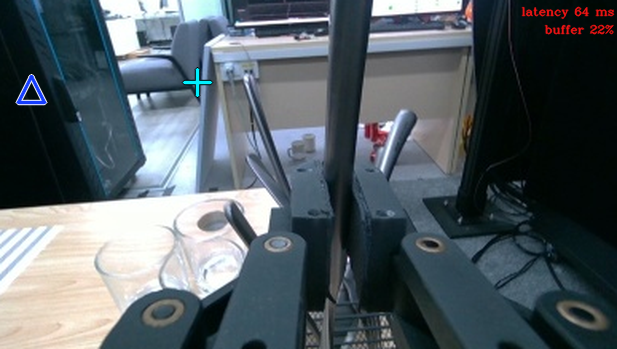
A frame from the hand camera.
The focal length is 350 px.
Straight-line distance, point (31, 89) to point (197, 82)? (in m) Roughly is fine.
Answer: 2.3
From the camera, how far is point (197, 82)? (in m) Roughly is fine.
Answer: 3.4
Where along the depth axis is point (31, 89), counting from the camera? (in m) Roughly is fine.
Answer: 1.2
